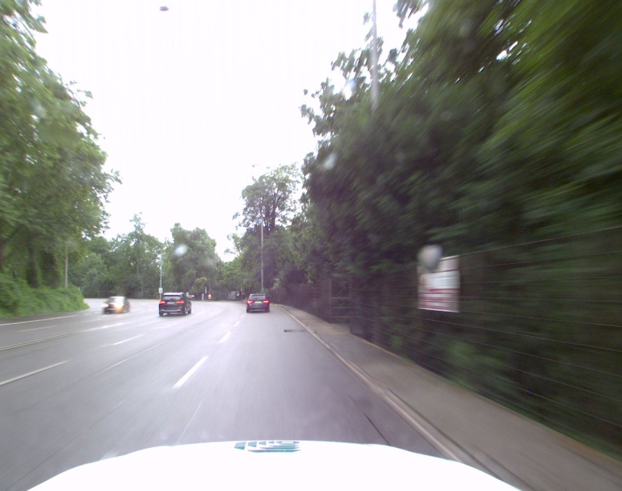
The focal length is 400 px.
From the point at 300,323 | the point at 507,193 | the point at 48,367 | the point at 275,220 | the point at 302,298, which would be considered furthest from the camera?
the point at 275,220

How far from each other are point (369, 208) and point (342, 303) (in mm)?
10602

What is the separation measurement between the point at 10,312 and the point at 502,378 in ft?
109

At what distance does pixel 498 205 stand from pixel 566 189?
2.87ft

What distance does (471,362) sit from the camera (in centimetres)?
639

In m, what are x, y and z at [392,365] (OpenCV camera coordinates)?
(1.48, 2.21, 7.48)

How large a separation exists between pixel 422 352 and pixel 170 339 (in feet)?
26.3

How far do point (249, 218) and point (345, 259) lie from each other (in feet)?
160

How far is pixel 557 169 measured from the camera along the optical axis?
7340mm

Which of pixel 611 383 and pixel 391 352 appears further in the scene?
pixel 391 352

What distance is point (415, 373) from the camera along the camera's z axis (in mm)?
6685

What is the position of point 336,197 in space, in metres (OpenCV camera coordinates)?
(0.58, -1.19, 10.57)

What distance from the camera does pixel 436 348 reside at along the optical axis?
8.07 m

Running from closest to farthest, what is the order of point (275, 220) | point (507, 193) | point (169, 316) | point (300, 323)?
point (507, 193)
point (300, 323)
point (169, 316)
point (275, 220)

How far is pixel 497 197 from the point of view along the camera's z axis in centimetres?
657

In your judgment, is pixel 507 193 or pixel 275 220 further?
pixel 275 220

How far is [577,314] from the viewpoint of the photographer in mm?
5099

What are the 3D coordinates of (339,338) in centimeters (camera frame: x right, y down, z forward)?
(80, 271, 1169)

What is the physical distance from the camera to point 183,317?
24.1 m

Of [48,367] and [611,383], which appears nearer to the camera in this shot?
[611,383]

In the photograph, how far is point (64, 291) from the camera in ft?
134

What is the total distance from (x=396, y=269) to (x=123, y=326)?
544 inches

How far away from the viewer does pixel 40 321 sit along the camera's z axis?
21883 millimetres
